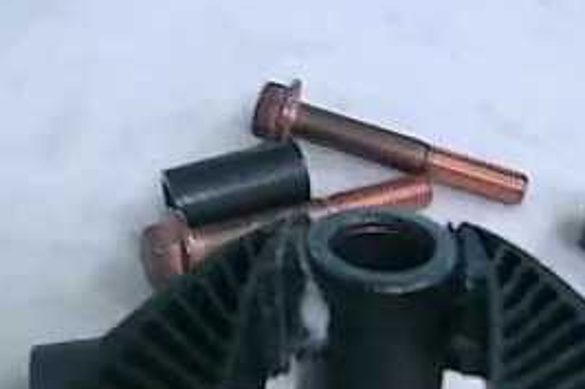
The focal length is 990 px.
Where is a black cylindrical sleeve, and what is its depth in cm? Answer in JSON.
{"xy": [374, 374], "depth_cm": 12.2}
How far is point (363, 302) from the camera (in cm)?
11.7
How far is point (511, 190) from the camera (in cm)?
26.0
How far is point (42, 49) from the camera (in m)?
0.29
